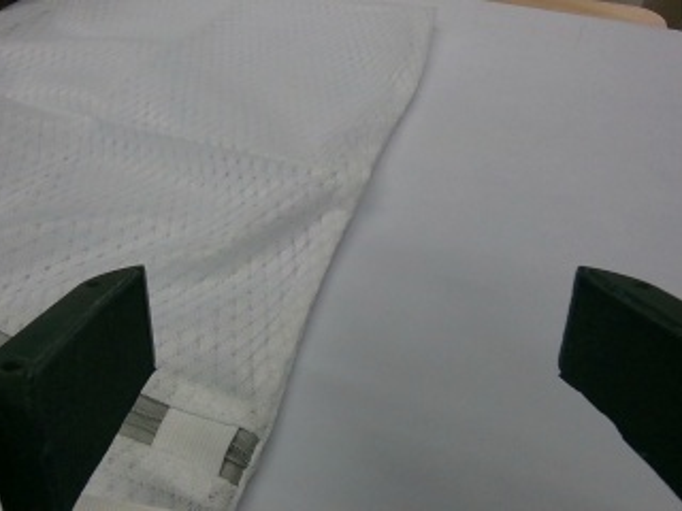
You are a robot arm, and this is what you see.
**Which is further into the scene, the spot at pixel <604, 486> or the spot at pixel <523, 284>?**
The spot at pixel <523, 284>

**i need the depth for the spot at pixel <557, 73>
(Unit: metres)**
0.290m

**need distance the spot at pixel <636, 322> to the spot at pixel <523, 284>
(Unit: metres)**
0.107m

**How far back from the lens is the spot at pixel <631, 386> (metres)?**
0.080m

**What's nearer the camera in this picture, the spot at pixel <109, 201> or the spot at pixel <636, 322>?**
The spot at pixel <636, 322>

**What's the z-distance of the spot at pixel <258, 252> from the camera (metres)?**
0.186m

